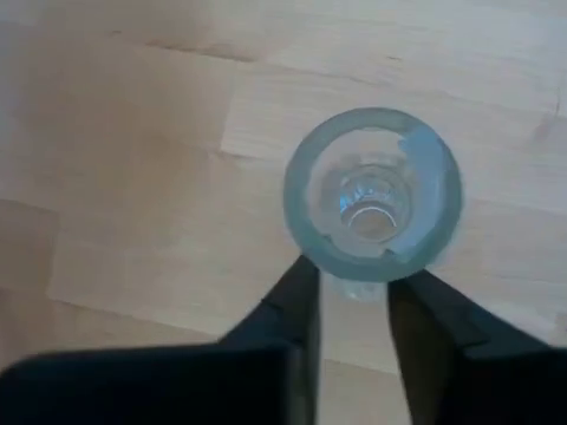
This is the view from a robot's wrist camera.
nearer of the spot at pixel (445, 77) and the spot at pixel (4, 291) = the spot at pixel (445, 77)
the spot at pixel (454, 158) depth value = 17.8 centimeters
viewer distance to the spot at pixel (225, 20) = 19.8 centimeters
Euclidean distance the spot at pixel (225, 20) to the spot at pixel (4, 291) = 18.9 centimeters
range the spot at pixel (445, 77) to the spot at pixel (454, 158) = 4.0 centimeters
depth of the spot at pixel (364, 102) = 18.7 centimeters
camera range to the spot at pixel (254, 198) = 19.8 centimeters
